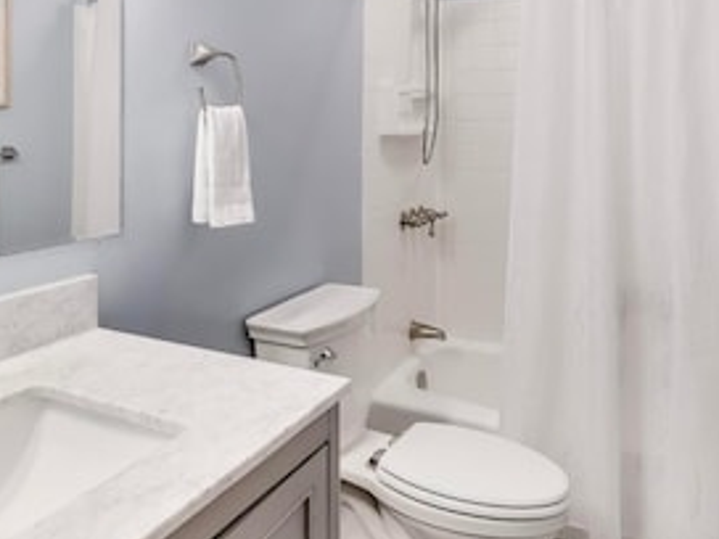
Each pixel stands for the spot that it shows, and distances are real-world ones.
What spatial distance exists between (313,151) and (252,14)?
0.48 metres

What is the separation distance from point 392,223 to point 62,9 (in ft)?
5.31

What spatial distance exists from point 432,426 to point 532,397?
36 cm

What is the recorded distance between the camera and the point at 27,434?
1.11 m

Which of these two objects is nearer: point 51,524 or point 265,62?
point 51,524

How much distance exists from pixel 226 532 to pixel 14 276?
672mm

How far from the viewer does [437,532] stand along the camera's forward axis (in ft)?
5.55

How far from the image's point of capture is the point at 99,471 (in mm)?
1047

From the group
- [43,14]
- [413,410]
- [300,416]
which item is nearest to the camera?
[300,416]

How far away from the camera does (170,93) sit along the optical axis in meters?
1.60

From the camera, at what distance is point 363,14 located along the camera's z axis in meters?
2.47

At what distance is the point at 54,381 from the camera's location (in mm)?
1136

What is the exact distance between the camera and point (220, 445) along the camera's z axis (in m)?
0.92

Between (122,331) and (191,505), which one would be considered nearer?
(191,505)

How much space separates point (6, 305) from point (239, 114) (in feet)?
2.34

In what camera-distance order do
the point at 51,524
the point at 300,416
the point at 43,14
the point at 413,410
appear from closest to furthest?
the point at 51,524
the point at 300,416
the point at 43,14
the point at 413,410

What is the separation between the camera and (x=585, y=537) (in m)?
2.24

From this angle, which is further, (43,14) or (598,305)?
(598,305)

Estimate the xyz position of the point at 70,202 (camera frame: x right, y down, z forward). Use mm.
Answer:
(-565, -132, 1355)

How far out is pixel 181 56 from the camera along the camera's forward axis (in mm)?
1619

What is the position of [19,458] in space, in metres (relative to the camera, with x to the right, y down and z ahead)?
(-0.53, 0.29, 1.09)

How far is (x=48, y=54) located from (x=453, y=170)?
6.76ft

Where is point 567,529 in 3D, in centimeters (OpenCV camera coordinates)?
(63, 79, 232)
